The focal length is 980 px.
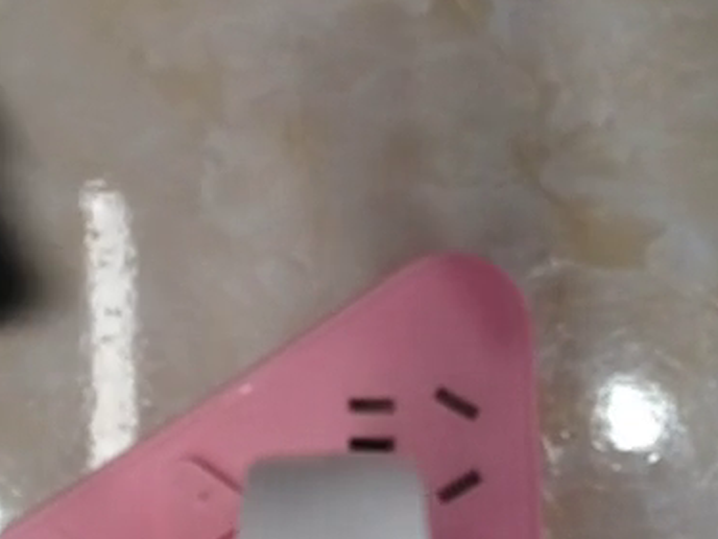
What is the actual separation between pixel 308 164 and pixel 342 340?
5.7 centimetres

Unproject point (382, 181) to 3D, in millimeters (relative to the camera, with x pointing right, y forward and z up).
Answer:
(5, 204, 18)

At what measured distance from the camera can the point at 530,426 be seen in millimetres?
161

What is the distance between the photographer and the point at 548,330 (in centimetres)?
19.4

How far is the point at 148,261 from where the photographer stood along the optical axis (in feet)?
0.665

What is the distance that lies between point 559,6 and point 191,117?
0.085m

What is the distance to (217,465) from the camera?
0.153 metres

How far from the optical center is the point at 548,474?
18.7 cm

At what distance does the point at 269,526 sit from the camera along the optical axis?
8.1cm

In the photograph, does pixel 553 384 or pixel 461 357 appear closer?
pixel 461 357

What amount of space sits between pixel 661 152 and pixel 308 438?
100 millimetres

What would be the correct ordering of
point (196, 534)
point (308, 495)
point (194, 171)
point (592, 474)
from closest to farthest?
point (308, 495), point (196, 534), point (592, 474), point (194, 171)

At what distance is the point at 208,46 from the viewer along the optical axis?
215 millimetres

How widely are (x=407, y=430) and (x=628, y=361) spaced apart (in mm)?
57

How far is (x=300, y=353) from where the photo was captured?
15.9cm

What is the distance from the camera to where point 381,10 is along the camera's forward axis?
0.215 metres

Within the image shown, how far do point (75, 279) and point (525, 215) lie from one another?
95 mm

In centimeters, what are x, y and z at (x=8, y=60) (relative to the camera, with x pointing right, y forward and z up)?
(-8.2, 21.7, 4.9)

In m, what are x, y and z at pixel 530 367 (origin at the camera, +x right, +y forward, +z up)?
(0.029, 0.164, -0.017)

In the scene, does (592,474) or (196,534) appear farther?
(592,474)

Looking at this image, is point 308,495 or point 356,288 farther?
point 356,288

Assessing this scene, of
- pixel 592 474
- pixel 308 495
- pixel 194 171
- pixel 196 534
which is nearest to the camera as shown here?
pixel 308 495

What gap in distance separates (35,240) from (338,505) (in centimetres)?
14.2
